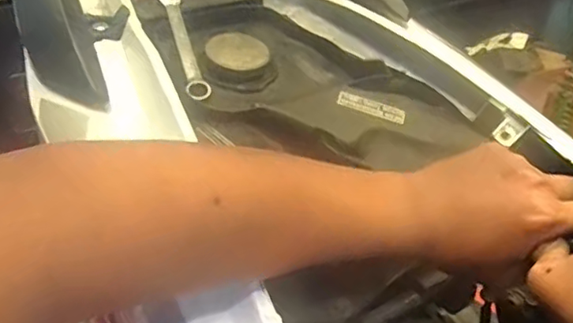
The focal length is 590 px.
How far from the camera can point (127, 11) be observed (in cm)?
47.1

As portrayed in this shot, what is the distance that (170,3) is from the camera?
0.53 meters

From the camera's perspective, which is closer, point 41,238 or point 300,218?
point 41,238

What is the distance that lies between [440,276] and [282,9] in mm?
292

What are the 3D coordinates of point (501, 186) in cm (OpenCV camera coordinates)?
(12.8, 1.5, 34.9)

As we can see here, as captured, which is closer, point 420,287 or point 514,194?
point 514,194

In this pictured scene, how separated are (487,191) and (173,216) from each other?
20.7 cm

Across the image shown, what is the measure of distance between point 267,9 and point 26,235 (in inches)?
16.97

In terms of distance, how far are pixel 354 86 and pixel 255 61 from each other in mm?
87

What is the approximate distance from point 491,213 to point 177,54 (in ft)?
0.89

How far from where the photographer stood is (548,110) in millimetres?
2034

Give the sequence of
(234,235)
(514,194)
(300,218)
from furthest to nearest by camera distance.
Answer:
(514,194) > (300,218) > (234,235)

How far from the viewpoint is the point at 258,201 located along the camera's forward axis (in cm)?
25.4

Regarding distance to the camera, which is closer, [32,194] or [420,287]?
[32,194]

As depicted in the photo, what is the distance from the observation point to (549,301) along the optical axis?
304mm

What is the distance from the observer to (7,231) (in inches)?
7.24

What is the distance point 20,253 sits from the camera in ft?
0.60

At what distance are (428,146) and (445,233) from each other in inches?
4.46

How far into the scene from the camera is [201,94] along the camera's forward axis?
1.479 feet

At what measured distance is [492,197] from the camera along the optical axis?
347 mm

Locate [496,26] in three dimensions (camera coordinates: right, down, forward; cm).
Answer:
(83.1, -53.4, 234.4)

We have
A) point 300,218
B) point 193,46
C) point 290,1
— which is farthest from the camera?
point 290,1

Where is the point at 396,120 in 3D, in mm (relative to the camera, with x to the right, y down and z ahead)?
(86, -32, 462)
